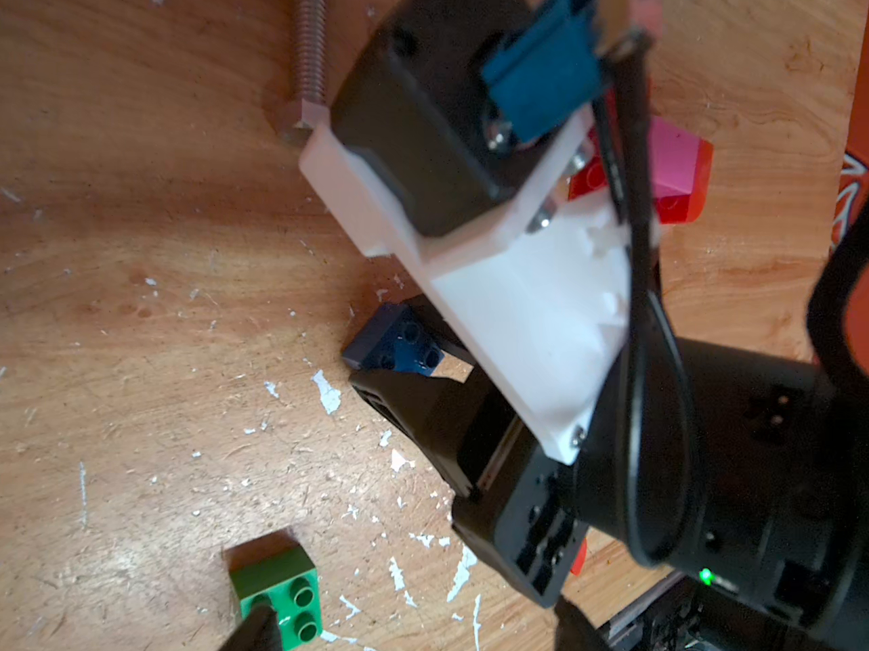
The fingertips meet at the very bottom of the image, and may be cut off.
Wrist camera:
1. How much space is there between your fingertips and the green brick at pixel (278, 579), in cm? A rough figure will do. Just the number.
11
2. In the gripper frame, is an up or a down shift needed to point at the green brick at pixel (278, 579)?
down
